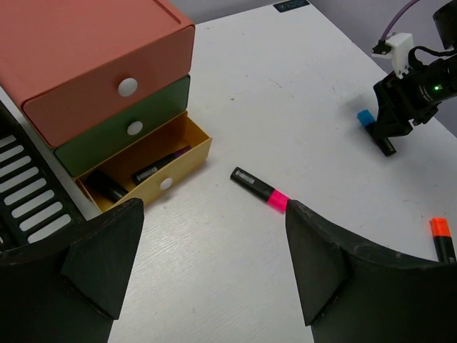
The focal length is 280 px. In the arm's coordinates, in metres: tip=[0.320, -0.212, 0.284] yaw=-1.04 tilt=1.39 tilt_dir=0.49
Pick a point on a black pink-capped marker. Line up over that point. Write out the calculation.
Black pink-capped marker: at (246, 180)
Where the gripper would land: (184, 281)
Offset right in the picture: about 0.090 m
Offset up in the picture: about 0.155 m
Picture right, in the arm's axes = (cos(yaw), sin(yaw)) = (cos(-1.04), sin(-1.04)) = (0.506, -0.862)
Picture up, in the arm's axes = (-sin(yaw), cos(yaw)) = (0.862, 0.506)
Move = offset right * picture right + offset up * picture up = 0.090 * (0.506, -0.862) + 0.155 * (0.862, 0.506) = (0.179, 0.001) m
Goal = tip + move = (0.320, -0.212) + (0.179, 0.001) = (0.499, -0.211) m
Length of the move = sqrt(0.179^2 + 0.001^2) = 0.179 m
Lined up already (within 0.02 m)? 0.179 >= 0.02, so no
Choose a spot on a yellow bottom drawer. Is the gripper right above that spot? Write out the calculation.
Yellow bottom drawer: at (180, 132)
Where the gripper would land: (184, 281)
Offset right in the picture: about -0.024 m
Offset up in the picture: about 0.234 m
Picture right, in the arm's axes = (cos(yaw), sin(yaw)) = (cos(-1.04), sin(-1.04)) = (0.506, -0.862)
Picture up, in the arm's axes = (-sin(yaw), cos(yaw)) = (0.862, 0.506)
Move = offset right * picture right + offset up * picture up = -0.024 * (0.506, -0.862) + 0.234 * (0.862, 0.506) = (0.190, 0.139) m
Goal = tip + move = (0.320, -0.212) + (0.190, 0.139) = (0.510, -0.073) m
Length of the move = sqrt(0.190^2 + 0.139^2) = 0.235 m
Lined up (within 0.02 m)? 0.235 >= 0.02, so no
